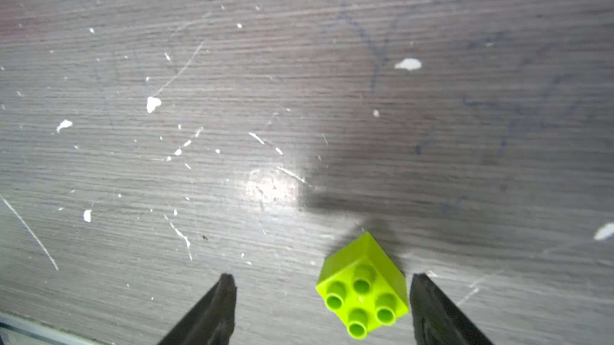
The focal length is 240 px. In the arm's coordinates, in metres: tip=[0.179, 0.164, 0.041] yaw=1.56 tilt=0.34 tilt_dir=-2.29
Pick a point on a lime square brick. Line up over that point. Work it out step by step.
Lime square brick: at (362, 289)
Going straight down, the gripper lands at: (341, 257)
Error right in the picture ≈ 0.012 m
Error up in the picture ≈ -0.008 m
Picture right, in the arm's axes = (cos(yaw), sin(yaw)) = (cos(1.56), sin(1.56)) = (0.011, 1.000)
Picture up, in the arm's axes = (-sin(yaw), cos(yaw)) = (-1.000, 0.011)
Move = error right × picture right + error up × picture up = 0.012 × (0.011, 1.000) + (-0.008) × (-1.000, 0.011) = (0.008, 0.012) m
Goal = tip + move = (0.179, 0.164) + (0.008, 0.012) = (0.187, 0.176) m
Distance to move = √(0.008² + 0.012²) = 0.014 m
Lined up before the move (within 0.02 m)? 0.014 < 0.02, so yes
